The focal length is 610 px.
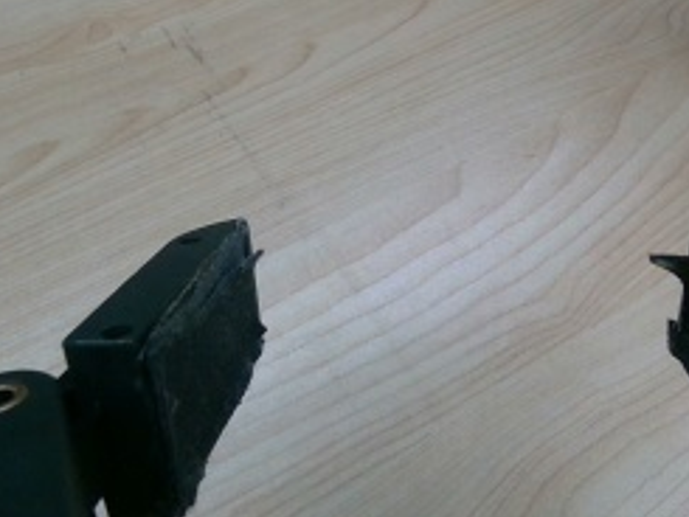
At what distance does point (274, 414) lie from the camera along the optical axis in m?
0.193

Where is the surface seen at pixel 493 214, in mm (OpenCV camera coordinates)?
(57, -17, 230)

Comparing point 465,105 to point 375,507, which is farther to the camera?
point 465,105

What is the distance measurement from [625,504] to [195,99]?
0.737ft

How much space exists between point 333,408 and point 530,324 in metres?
0.072

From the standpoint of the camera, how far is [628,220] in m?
0.225

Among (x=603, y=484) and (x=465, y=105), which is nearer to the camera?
(x=603, y=484)

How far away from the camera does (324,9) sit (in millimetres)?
300

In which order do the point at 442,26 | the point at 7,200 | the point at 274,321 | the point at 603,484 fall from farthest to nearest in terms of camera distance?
the point at 442,26, the point at 7,200, the point at 274,321, the point at 603,484

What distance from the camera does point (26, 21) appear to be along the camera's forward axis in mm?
302

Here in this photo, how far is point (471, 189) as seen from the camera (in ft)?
0.775

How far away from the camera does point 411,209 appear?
0.763 feet

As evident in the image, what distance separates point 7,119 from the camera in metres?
0.267

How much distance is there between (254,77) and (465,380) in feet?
0.536

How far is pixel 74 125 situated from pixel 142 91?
3.0 cm

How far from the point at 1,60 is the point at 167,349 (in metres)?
0.259

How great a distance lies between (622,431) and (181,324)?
0.152 meters

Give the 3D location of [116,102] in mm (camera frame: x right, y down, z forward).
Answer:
(-93, -65, 270)

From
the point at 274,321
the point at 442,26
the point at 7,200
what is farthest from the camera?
the point at 442,26

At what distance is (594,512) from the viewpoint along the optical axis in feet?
0.555

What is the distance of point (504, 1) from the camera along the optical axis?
11.82 inches

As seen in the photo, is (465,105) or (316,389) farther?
(465,105)

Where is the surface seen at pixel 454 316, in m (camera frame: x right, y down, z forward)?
(0.038, 0.020, 0.207)
